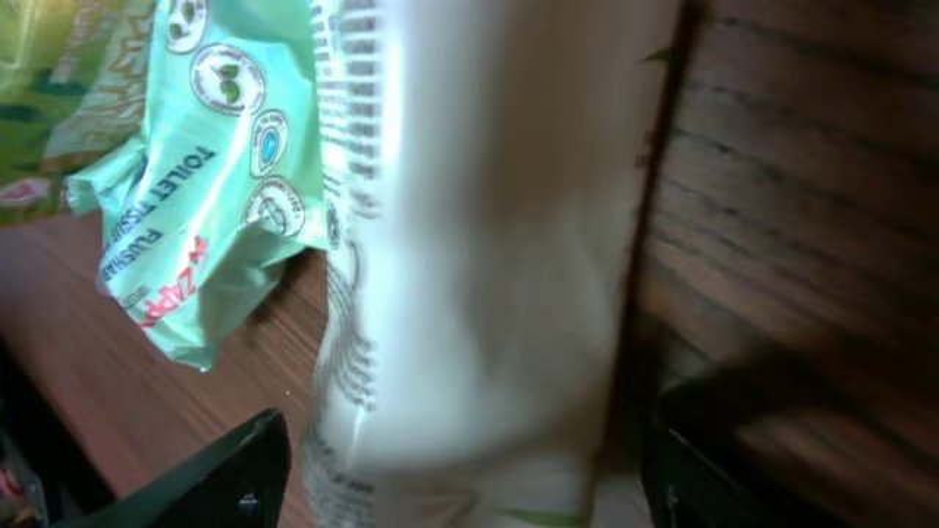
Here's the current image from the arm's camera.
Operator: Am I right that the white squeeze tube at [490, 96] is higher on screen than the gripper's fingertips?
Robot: Yes.
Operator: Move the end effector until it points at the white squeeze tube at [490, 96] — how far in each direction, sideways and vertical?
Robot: To point right at the white squeeze tube, I need to shift 0.003 m to the right and 0.065 m up.
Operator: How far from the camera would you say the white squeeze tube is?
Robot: From where the picture was taken, the white squeeze tube is about 0.060 m away.
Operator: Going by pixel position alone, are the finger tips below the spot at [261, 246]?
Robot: Yes.
